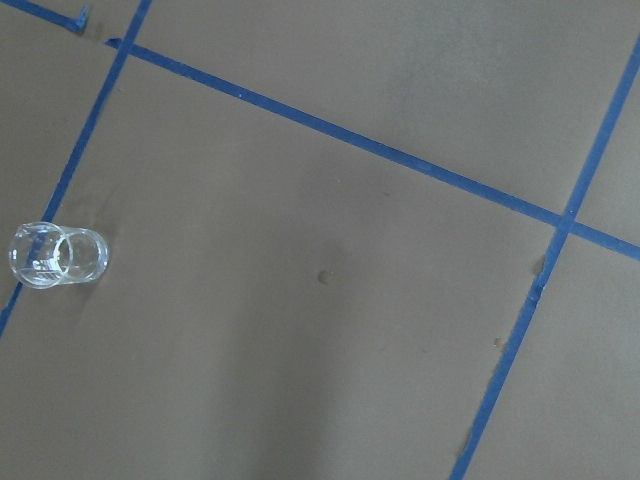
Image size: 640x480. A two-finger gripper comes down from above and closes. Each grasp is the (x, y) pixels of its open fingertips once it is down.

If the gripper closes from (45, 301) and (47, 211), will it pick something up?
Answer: Yes

